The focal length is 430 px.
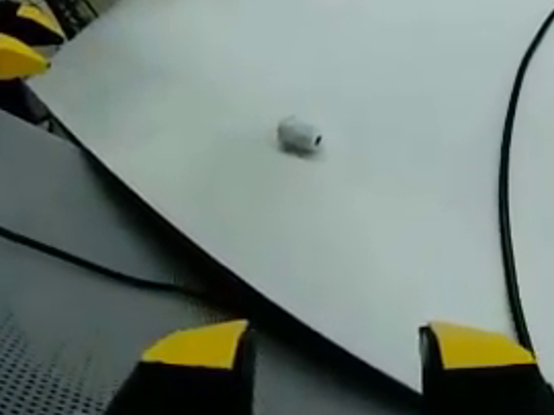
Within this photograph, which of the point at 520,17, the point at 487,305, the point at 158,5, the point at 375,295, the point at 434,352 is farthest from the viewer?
the point at 158,5

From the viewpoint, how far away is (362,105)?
32.6cm

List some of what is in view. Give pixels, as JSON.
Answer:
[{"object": "black cable", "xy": [503, 197]}]

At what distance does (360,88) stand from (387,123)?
46mm

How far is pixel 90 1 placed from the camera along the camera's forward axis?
2.476 meters

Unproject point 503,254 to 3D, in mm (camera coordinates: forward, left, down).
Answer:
(228, -131, 31)

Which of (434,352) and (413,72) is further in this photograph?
(413,72)

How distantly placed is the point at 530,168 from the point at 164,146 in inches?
11.59

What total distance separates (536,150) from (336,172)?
0.143 metres

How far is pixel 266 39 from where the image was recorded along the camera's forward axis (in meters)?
0.411

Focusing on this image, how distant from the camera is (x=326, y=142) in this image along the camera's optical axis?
1.041ft

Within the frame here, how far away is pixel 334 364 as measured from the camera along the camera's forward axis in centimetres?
24.5

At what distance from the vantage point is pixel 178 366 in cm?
9.4

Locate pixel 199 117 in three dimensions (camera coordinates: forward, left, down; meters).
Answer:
(0.376, 0.071, -0.078)

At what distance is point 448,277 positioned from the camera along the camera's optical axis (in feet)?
0.771

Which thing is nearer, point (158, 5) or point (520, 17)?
point (520, 17)

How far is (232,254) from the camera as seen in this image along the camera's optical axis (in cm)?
29.0

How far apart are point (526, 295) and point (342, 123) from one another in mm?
184
